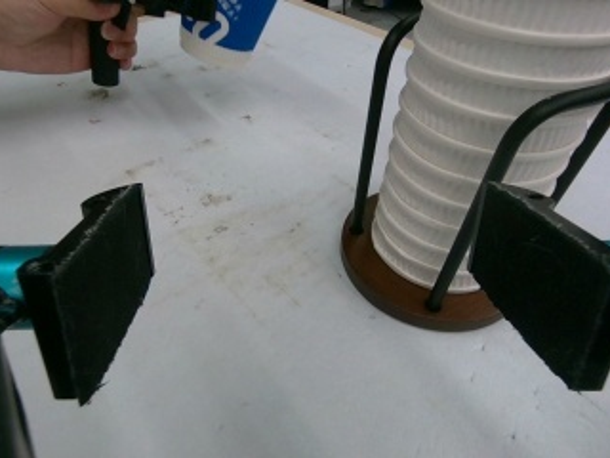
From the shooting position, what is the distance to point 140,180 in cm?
30.1

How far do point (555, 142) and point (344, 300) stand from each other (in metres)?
0.124

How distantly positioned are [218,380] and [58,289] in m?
0.145

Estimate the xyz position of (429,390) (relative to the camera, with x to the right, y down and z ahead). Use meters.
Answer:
(0.058, 0.075, 0.197)

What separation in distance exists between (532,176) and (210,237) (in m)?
0.178

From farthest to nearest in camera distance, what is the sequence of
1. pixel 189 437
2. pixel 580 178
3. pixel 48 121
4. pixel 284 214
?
pixel 48 121, pixel 580 178, pixel 284 214, pixel 189 437

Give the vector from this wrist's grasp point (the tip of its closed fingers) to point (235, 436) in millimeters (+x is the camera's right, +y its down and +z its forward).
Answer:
(-32, 83, 64)

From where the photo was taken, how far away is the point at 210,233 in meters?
0.264

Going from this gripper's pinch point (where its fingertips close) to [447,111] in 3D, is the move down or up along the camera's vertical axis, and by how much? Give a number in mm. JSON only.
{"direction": "up", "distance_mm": 52}

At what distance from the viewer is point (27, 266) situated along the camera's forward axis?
0.211 ft

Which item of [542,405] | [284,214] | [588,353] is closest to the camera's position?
[588,353]

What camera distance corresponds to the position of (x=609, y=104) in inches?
6.93

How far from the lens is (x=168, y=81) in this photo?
0.421 m

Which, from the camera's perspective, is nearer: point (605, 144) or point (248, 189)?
point (248, 189)

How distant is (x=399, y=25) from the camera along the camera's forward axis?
184mm

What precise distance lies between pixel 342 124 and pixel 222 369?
0.245 m

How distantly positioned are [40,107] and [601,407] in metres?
0.466

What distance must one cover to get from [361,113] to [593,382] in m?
0.335

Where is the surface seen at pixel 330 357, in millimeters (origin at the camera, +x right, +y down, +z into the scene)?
(12, 64, 206)

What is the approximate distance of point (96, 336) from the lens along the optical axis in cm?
7.6

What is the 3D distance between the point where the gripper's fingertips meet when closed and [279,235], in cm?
15.3

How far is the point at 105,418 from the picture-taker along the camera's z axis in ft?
0.583

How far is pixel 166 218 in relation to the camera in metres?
0.272

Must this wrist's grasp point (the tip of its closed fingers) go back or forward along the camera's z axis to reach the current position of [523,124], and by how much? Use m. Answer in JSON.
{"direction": "forward", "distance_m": 0.029}

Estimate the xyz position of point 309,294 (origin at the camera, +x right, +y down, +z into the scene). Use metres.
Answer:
(0.002, 0.037, 0.233)

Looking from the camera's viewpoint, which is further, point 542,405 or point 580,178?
point 580,178
